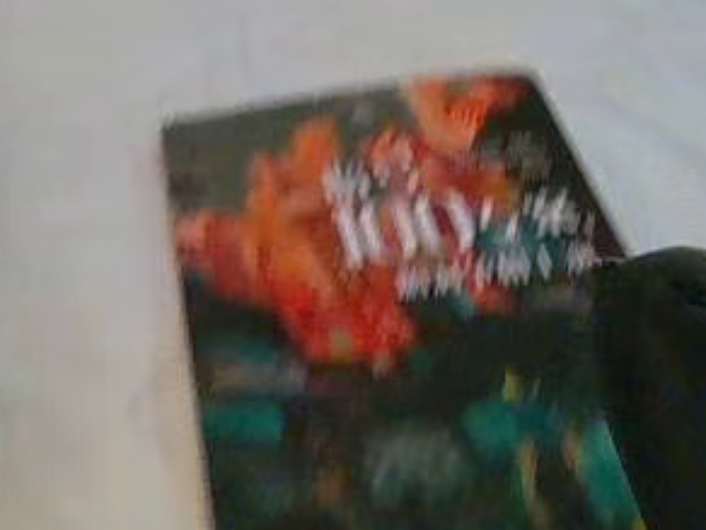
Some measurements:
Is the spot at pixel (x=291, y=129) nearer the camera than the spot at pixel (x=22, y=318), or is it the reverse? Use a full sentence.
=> Measured from the camera, the closer of the spot at pixel (x=291, y=129) and the spot at pixel (x=22, y=318) is the spot at pixel (x=22, y=318).
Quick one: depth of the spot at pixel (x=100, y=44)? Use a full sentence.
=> The depth of the spot at pixel (x=100, y=44) is 40.8 cm.
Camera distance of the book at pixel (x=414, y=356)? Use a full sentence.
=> The depth at the book at pixel (x=414, y=356) is 30.7 cm.
